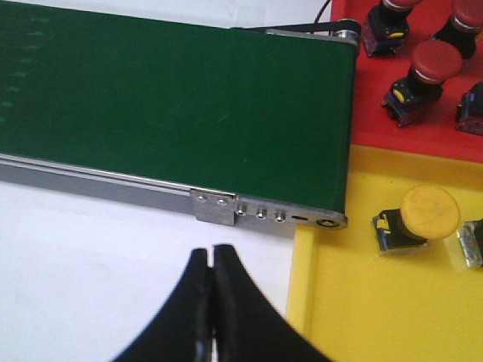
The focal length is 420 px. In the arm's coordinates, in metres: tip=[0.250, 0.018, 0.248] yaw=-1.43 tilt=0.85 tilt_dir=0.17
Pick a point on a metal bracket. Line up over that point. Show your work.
Metal bracket: at (267, 212)
Where the gripper would land: (228, 350)
Error right in the image ≈ 0.032 m
Error up in the image ≈ 0.087 m
Image right, in the arm's axes = (cos(yaw), sin(yaw)) = (cos(-1.43), sin(-1.43)) = (0.140, -0.990)
Image up, in the arm's axes = (-sin(yaw), cos(yaw)) = (0.990, 0.140)
Move = error right × image right + error up × image up = 0.032 × (0.140, -0.990) + 0.087 × (0.990, 0.140) = (0.091, -0.019) m
Goal = tip + move = (0.250, 0.018) + (0.091, -0.019) = (0.341, -0.001) m
Length of the move = √(0.091² + (-0.019)²) = 0.093 m
Lined up already (within 0.02 m)? 0.093 ≥ 0.02, so no
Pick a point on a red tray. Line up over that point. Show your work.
Red tray: at (381, 137)
Where the gripper would land: (228, 350)
Error right in the image ≈ 0.135 m
Error up in the image ≈ 0.161 m
Image right, in the arm's axes = (cos(yaw), sin(yaw)) = (cos(-1.43), sin(-1.43)) = (0.140, -0.990)
Image up, in the arm's axes = (-sin(yaw), cos(yaw)) = (0.990, 0.140)
Move = error right × image right + error up × image up = 0.135 × (0.140, -0.990) + 0.161 × (0.990, 0.140) = (0.178, -0.111) m
Goal = tip + move = (0.250, 0.018) + (0.178, -0.111) = (0.428, -0.093) m
Length of the move = √(0.178² + (-0.111)²) = 0.210 m
Lined up already (within 0.02 m)? 0.210 ≥ 0.02, so no
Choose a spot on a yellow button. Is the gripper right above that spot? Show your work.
Yellow button: at (428, 212)
Where the gripper would land: (228, 350)
Error right in the image ≈ 0.136 m
Error up in the image ≈ 0.078 m
Image right, in the arm's axes = (cos(yaw), sin(yaw)) = (cos(-1.43), sin(-1.43)) = (0.140, -0.990)
Image up, in the arm's axes = (-sin(yaw), cos(yaw)) = (0.990, 0.140)
Move = error right × image right + error up × image up = 0.136 × (0.140, -0.990) + 0.078 × (0.990, 0.140) = (0.096, -0.124) m
Goal = tip + move = (0.250, 0.018) + (0.096, -0.124) = (0.346, -0.106) m
Length of the move = √(0.096² + (-0.124)²) = 0.157 m
Lined up (within 0.02 m)? 0.157 ≥ 0.02, so no
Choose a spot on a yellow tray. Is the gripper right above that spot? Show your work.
Yellow tray: at (381, 312)
Where the gripper would land: (228, 350)
Error right in the image ≈ 0.120 m
Error up in the image ≈ 0.026 m
Image right, in the arm's axes = (cos(yaw), sin(yaw)) = (cos(-1.43), sin(-1.43)) = (0.140, -0.990)
Image up, in the arm's axes = (-sin(yaw), cos(yaw)) = (0.990, 0.140)
Move = error right × image right + error up × image up = 0.120 × (0.140, -0.990) + 0.026 × (0.990, 0.140) = (0.043, -0.115) m
Goal = tip + move = (0.250, 0.018) + (0.043, -0.115) = (0.293, -0.097) m
Length of the move = √(0.043² + (-0.115)²) = 0.123 m
Lined up (within 0.02 m)? 0.123 ≥ 0.02, so no
